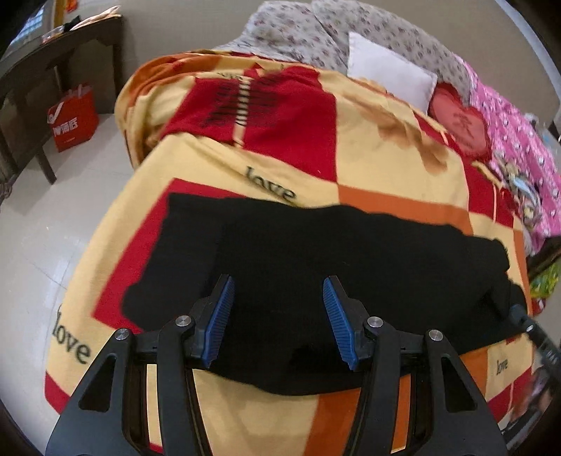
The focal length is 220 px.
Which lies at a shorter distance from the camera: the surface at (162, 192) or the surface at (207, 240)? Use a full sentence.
In the depth comparison of the surface at (162, 192) and the surface at (207, 240), the closer one is the surface at (207, 240).

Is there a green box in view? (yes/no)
no

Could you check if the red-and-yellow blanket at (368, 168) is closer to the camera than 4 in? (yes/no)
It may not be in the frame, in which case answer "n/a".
no

